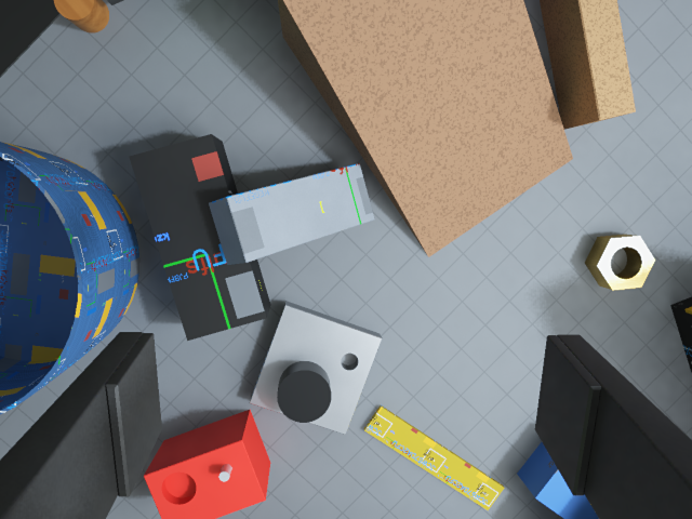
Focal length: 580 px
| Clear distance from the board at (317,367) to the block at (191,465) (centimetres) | 1cm |
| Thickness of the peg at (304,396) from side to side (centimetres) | 4cm |
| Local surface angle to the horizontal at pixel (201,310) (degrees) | 0° |
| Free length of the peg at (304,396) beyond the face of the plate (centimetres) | 2cm |
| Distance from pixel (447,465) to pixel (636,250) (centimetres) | 22cm |
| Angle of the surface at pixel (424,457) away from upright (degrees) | 90° |
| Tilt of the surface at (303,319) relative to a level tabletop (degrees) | 0° |
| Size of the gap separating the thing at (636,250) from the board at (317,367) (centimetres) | 17cm |
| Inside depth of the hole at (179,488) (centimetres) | 1cm |
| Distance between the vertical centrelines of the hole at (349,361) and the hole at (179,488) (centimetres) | 14cm |
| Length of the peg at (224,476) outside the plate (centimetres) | 1cm |
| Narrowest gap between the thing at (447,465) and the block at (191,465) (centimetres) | 8cm |
